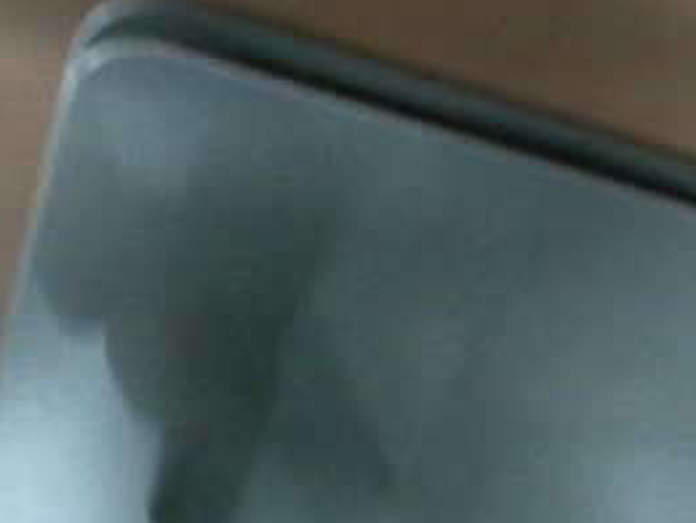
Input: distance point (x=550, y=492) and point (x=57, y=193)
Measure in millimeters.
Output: about 95 millimeters
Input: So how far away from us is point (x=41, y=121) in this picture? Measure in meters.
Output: about 0.138 meters
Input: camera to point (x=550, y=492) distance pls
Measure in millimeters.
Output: about 175 millimeters
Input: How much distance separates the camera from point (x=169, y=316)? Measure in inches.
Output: about 5.9 inches
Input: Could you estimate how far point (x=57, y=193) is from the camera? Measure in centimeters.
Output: about 13.9 centimeters
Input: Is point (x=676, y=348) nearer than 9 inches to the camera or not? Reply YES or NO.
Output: YES
